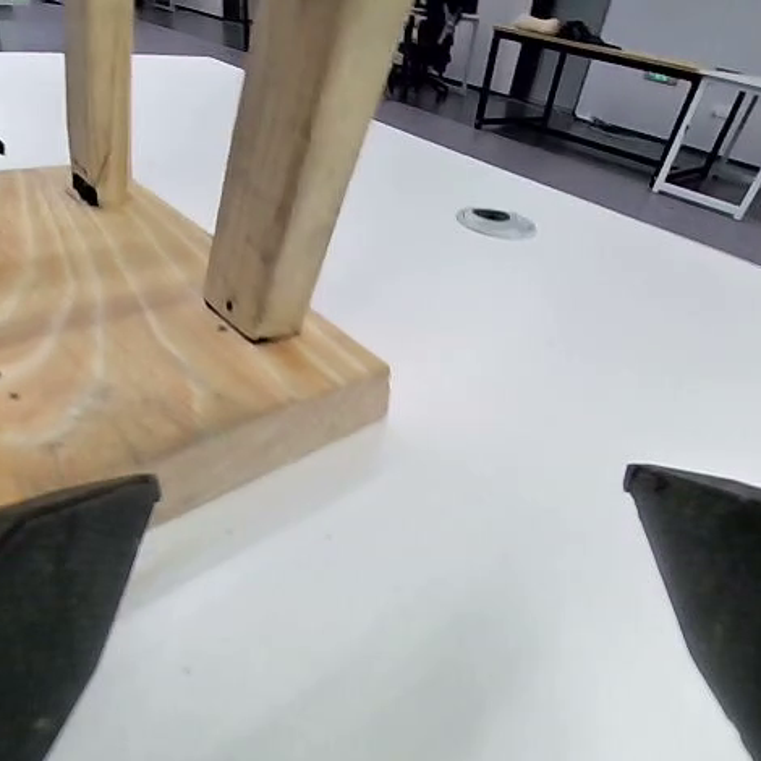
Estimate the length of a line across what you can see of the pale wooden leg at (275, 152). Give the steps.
Physical span ≈ 3.9 cm
Edge pixels: (233, 138), (349, 176)
Apparent span = √((349 − 233)² + (176 − 138)²) = 122 px
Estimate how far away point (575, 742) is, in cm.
12.4
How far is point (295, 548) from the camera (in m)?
0.153
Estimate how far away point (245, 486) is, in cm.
16.8
